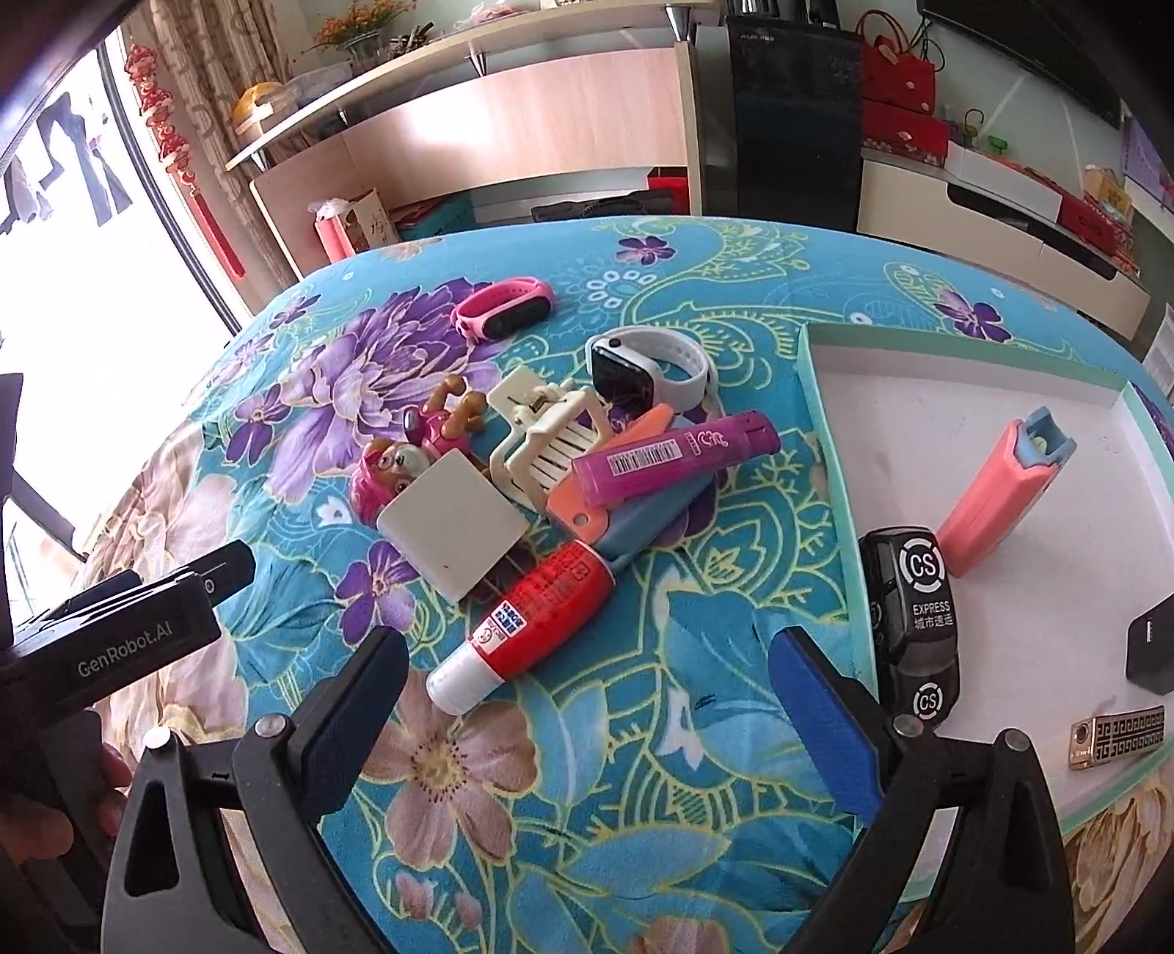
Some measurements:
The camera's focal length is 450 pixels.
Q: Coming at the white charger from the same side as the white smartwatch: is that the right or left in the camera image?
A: Right.
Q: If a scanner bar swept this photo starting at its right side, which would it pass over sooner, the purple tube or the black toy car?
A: The black toy car.
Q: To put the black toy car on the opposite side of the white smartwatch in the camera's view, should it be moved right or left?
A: Left.
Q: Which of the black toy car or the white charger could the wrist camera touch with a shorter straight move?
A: The black toy car.
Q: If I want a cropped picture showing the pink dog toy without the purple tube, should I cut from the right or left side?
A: Right.
